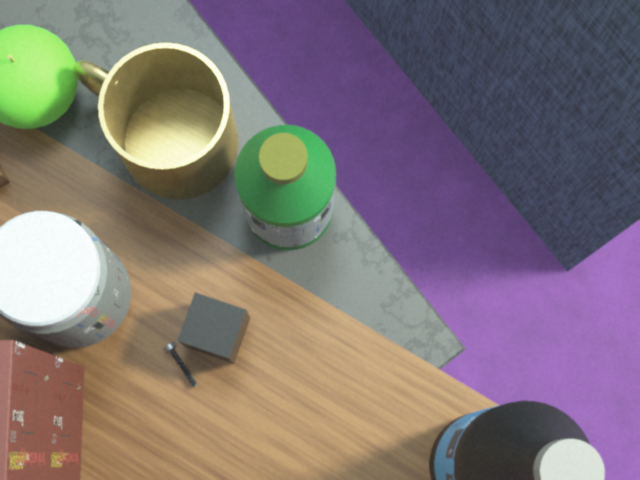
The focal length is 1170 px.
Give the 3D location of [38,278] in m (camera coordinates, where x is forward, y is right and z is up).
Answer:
(0.733, -0.177, -0.024)

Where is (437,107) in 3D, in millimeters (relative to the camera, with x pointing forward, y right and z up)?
(1748, 176, 199)

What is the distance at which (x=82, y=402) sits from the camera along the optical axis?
33.10 inches

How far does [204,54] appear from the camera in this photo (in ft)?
2.929

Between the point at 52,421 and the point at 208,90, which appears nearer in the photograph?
the point at 52,421

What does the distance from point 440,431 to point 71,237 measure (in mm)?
300

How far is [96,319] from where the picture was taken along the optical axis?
77.6 centimetres

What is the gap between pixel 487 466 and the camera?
628 mm

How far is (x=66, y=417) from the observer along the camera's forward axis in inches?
30.98

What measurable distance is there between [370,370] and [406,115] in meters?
0.966

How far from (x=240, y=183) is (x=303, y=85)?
1.032 metres

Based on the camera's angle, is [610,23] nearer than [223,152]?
No

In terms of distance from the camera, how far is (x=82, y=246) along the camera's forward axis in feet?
2.416

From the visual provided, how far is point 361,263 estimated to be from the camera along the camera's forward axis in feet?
2.834

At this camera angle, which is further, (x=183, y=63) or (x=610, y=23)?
(x=610, y=23)

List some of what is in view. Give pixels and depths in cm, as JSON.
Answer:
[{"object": "bolt", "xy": [180, 363], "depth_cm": 84.3}, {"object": "mug", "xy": [166, 118], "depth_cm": 87.9}]

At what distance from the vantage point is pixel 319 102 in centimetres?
177.1

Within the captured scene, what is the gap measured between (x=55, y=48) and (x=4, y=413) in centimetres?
30.2
